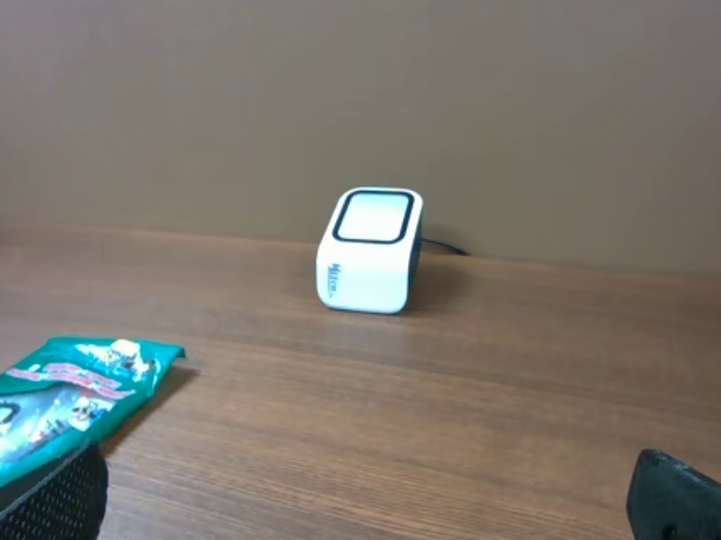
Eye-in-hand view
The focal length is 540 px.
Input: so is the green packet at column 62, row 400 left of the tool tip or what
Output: yes
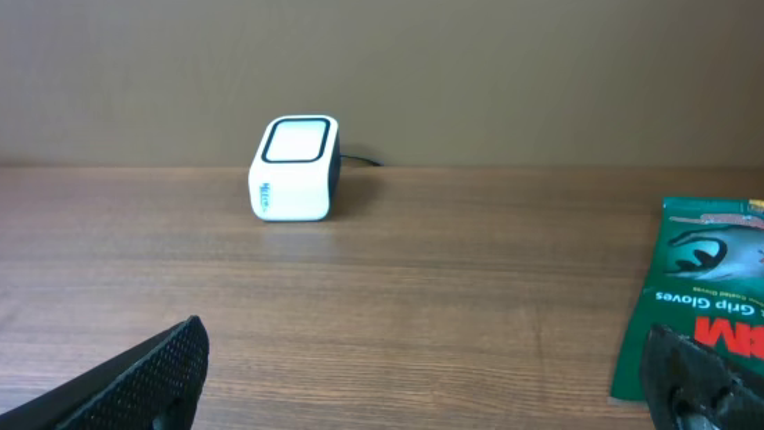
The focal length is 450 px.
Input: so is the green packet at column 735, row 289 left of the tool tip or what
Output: no
